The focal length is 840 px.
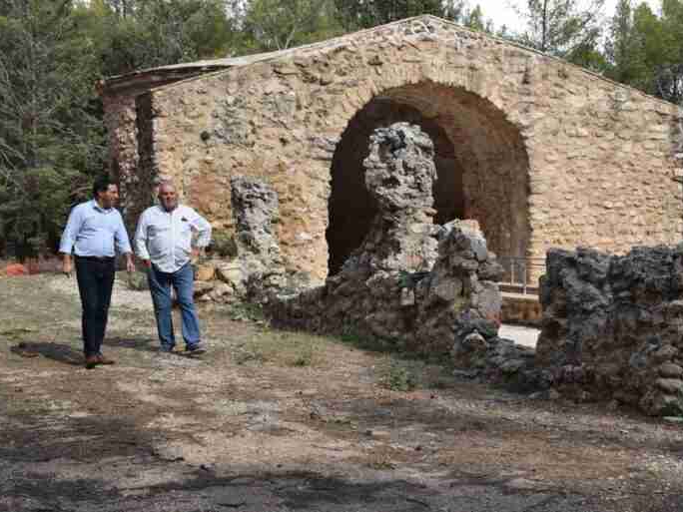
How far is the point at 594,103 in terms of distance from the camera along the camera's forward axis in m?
15.9

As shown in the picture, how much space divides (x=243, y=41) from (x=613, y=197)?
22069 millimetres

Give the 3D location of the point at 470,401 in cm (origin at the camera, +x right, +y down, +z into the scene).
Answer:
(86, 97, 554)

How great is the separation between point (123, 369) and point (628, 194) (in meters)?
12.4

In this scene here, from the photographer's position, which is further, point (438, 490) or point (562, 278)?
point (562, 278)

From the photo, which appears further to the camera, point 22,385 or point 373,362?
point 373,362

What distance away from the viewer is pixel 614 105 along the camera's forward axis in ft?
52.8

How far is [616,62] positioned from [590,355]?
1050 inches

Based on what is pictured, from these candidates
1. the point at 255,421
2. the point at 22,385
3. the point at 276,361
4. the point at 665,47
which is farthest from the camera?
the point at 665,47

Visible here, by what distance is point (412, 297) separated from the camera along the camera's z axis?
782 centimetres

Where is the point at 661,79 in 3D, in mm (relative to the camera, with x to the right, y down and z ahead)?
(10713, -5917, 27898)

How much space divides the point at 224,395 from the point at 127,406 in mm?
662

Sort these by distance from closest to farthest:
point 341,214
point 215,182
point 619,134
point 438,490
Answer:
point 438,490, point 215,182, point 619,134, point 341,214

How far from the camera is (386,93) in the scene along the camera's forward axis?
14729 millimetres

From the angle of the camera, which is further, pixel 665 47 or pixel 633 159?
pixel 665 47

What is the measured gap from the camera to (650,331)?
17.1ft

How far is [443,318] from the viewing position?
24.2ft

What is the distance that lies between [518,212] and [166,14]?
20.2 m

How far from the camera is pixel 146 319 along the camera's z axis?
9.97 meters

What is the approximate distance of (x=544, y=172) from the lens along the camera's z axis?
1559 centimetres

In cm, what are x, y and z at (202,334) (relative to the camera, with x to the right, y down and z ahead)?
(-145, 82, 877)

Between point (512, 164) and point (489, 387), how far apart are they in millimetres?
10453

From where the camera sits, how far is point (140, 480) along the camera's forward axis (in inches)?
139
